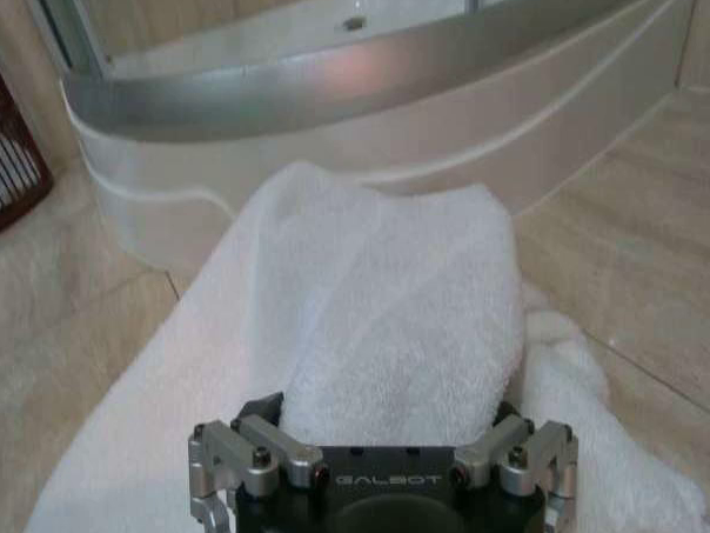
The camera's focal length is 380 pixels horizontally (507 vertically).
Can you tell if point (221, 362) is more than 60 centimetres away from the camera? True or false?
False.
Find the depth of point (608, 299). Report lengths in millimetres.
Its depth is about 333 millimetres.
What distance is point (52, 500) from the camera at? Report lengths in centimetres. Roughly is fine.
I'd say 26 centimetres.
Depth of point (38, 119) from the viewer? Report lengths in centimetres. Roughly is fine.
Point (38, 119) sits about 75 centimetres away.
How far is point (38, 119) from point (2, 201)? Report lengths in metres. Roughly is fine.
About 0.17 metres apart.
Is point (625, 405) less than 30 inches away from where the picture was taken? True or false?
True.
